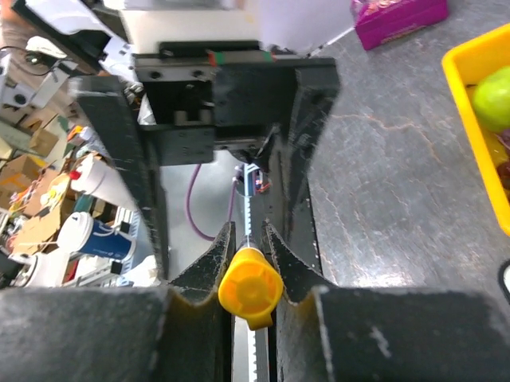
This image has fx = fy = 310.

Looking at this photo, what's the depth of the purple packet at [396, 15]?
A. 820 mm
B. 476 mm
B.
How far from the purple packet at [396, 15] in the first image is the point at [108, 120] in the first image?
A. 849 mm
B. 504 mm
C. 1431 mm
B.
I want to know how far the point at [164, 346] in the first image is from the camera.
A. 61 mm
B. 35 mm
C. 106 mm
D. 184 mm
B.
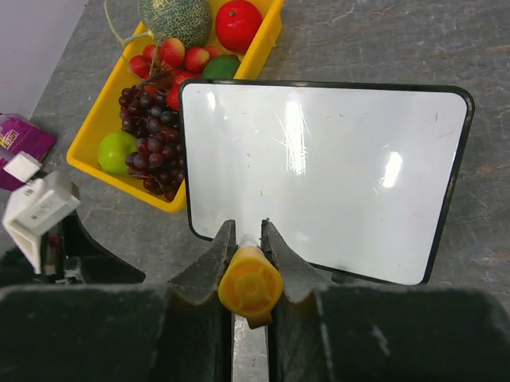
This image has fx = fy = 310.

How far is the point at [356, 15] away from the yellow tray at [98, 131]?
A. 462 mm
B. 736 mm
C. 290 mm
A.
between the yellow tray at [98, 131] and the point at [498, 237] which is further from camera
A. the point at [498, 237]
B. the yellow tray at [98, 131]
B.
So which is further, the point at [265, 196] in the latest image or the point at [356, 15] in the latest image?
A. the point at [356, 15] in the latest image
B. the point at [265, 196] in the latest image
A.
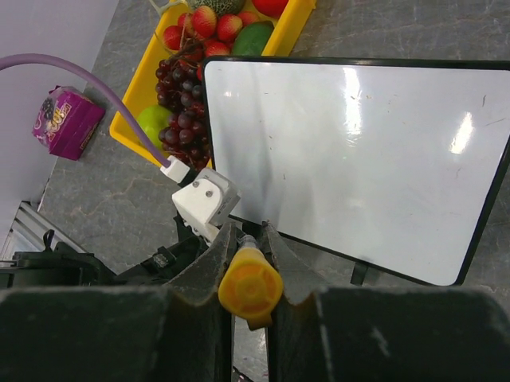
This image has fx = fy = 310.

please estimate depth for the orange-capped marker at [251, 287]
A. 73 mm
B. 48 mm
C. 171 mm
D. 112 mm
A.
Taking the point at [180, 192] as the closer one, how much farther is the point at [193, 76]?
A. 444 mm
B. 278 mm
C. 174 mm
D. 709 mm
C.
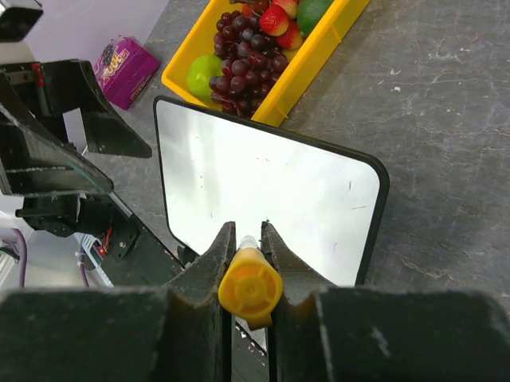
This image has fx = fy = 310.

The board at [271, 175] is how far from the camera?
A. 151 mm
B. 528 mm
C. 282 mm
C.
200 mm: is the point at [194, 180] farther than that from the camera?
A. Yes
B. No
A.
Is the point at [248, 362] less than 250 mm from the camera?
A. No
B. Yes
A.
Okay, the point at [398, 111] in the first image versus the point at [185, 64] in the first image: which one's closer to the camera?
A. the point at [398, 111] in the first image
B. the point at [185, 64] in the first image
B.
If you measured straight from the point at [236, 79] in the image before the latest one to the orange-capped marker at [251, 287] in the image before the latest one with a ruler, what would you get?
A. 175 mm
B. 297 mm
B.
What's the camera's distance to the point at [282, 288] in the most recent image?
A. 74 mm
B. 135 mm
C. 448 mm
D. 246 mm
A.
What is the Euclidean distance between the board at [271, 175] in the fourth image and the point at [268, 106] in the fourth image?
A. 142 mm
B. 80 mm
A.
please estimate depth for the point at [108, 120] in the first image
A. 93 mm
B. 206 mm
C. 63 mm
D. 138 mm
D.
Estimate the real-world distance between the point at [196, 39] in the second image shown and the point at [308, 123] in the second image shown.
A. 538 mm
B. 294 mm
B.
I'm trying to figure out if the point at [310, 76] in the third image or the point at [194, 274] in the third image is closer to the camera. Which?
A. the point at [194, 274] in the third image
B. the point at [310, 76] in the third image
A.
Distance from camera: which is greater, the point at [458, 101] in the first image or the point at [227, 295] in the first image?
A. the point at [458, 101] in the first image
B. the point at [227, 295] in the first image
A.
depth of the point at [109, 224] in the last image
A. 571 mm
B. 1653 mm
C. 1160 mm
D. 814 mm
A.
